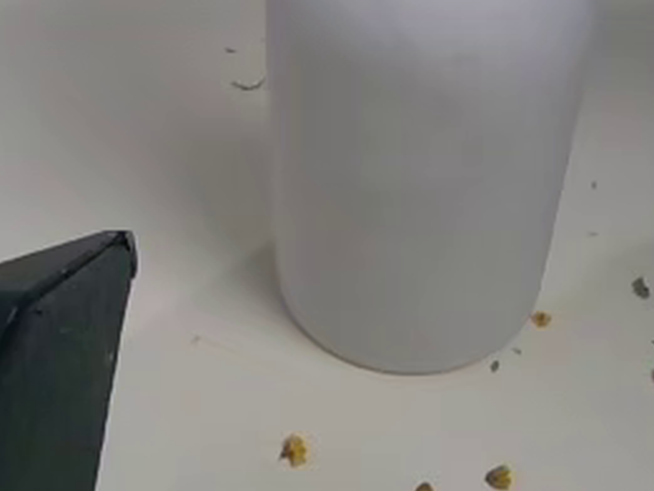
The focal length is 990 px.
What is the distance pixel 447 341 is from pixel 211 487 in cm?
6.6

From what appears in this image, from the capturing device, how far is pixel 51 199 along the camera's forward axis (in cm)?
30.0

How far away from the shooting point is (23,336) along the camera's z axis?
0.075 meters

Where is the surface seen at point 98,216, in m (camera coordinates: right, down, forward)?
(-0.067, -0.009, 0.294)

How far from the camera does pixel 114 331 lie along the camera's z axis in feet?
0.320

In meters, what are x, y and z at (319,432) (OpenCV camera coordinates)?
(-0.002, 0.045, 0.241)

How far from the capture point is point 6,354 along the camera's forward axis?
0.072m

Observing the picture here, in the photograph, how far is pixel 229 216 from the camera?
0.295 meters

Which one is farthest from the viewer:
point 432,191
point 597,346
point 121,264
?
point 597,346

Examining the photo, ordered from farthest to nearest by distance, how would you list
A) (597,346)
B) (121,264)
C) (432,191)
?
(597,346) > (432,191) > (121,264)

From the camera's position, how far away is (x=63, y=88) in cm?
34.0

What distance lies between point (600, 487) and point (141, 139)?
0.177 meters

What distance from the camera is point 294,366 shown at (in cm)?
25.5

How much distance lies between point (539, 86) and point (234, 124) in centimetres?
14.3

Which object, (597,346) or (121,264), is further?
(597,346)

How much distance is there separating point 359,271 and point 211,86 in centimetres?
13.4

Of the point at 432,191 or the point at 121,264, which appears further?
the point at 432,191

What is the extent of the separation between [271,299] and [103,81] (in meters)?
0.119

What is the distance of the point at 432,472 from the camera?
233 millimetres

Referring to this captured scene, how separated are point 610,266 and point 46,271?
0.734ft

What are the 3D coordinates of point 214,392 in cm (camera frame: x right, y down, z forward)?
(-2.8, 3.6, 24.8)

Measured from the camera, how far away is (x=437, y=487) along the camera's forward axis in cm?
23.1
